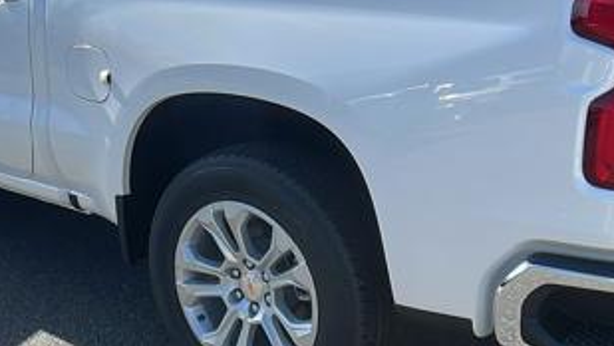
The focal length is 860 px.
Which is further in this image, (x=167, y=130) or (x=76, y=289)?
(x=76, y=289)

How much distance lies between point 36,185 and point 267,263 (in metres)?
1.10

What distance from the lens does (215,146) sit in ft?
9.95

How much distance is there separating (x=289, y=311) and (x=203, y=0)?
983mm

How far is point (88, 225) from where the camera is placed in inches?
175

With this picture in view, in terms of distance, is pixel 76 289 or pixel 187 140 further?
pixel 76 289

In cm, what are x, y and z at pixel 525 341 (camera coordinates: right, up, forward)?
(54, -41, 223)

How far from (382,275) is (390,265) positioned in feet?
0.42

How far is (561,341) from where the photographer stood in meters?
2.23

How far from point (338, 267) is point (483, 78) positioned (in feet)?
2.25

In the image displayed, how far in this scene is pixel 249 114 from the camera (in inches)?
110

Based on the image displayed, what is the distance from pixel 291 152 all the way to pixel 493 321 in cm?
75

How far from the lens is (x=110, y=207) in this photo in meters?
3.01

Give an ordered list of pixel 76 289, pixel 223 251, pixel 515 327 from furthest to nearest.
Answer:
pixel 76 289
pixel 223 251
pixel 515 327

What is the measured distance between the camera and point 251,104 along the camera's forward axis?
8.74ft

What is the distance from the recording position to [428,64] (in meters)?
2.19

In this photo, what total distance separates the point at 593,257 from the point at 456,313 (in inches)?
15.6

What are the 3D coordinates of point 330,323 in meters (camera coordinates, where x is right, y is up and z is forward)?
(0.06, -0.43, 2.52)

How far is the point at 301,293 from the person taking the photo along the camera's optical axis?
2659 millimetres

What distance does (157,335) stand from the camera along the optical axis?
335 centimetres

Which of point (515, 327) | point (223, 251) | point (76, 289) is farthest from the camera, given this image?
point (76, 289)

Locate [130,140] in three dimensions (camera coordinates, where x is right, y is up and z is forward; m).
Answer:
(-0.59, 0.11, 2.84)

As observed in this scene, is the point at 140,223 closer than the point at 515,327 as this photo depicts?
No
